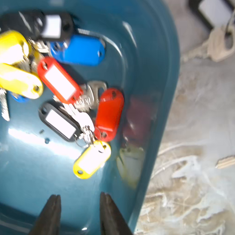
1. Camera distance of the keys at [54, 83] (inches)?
5.2 in
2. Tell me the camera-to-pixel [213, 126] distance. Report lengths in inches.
6.9 in
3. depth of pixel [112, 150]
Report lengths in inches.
6.4 in
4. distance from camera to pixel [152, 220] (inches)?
7.6 in
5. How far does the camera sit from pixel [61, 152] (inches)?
6.2 in
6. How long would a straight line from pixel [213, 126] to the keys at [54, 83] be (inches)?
6.1 in
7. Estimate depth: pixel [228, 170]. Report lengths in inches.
7.4 in
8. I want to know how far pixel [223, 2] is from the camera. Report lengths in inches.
5.8 in
